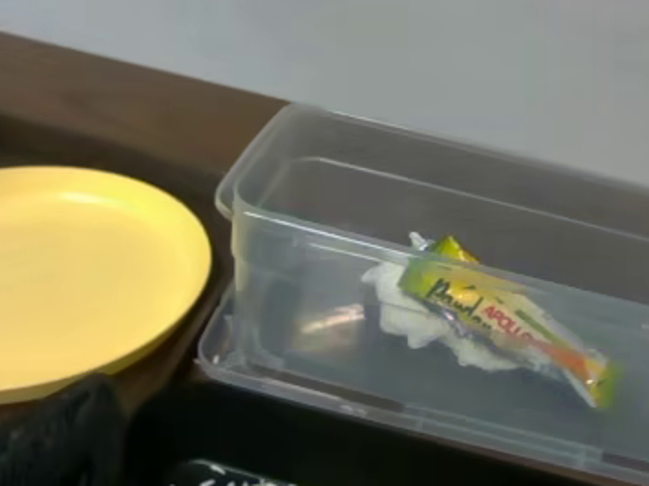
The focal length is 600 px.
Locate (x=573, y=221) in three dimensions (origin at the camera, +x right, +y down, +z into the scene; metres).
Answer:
(0.156, -0.013, 0.355)

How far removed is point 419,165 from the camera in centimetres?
35.8

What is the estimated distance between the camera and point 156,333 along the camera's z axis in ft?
1.032

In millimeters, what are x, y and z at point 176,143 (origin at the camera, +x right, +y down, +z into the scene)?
(-122, -85, 514)

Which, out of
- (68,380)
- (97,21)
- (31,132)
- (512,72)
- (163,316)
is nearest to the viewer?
(68,380)

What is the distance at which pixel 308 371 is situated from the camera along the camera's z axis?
31.8 cm

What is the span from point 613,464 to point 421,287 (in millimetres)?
133

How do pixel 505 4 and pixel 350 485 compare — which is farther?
pixel 505 4

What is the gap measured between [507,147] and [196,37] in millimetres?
337

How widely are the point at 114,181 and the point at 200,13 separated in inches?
10.33

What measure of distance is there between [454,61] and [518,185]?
9.88 inches

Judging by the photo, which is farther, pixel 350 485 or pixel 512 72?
pixel 512 72

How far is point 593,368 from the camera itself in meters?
0.324

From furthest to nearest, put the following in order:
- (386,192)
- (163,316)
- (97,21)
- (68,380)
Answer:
(97,21) > (386,192) > (163,316) > (68,380)

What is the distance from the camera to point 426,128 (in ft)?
1.980

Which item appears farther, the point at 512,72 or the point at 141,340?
the point at 512,72

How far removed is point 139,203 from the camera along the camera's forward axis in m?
0.409

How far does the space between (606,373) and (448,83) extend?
341 millimetres

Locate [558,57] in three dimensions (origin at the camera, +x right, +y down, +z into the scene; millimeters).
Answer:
(223, -177, 531)

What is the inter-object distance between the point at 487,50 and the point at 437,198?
251mm

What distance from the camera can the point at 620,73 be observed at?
20.60 inches

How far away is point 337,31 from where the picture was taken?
572 millimetres

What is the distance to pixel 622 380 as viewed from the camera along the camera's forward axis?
329mm
